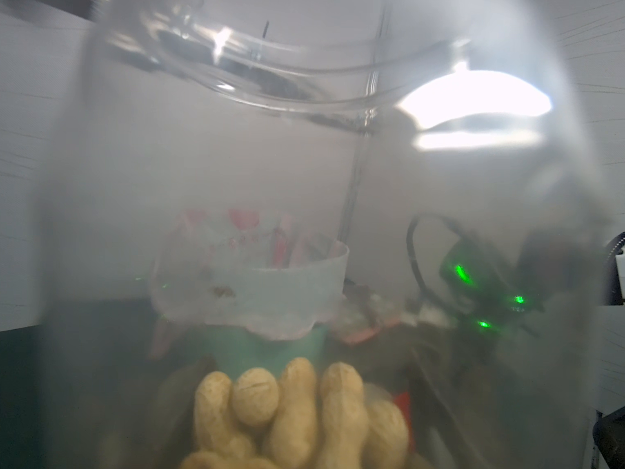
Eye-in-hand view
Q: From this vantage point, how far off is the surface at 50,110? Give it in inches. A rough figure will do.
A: It's roughly 17 in from the lens.
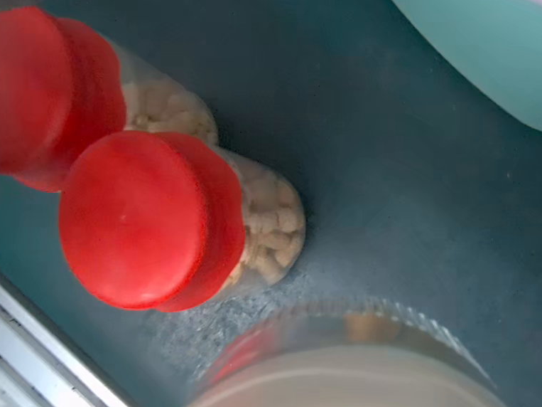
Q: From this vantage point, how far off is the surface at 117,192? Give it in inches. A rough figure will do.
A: It's roughly 8 in from the lens.
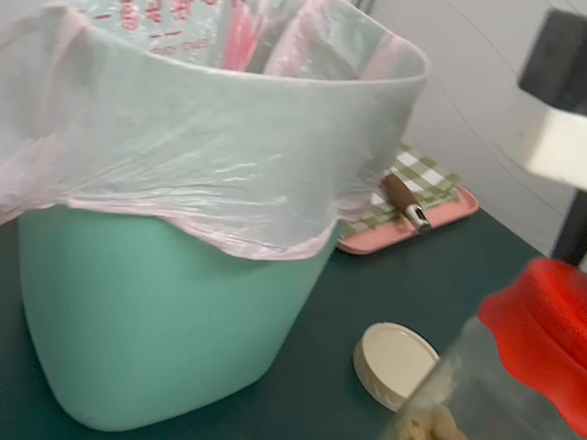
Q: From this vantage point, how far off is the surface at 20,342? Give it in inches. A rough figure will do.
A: It's roughly 14 in from the lens.
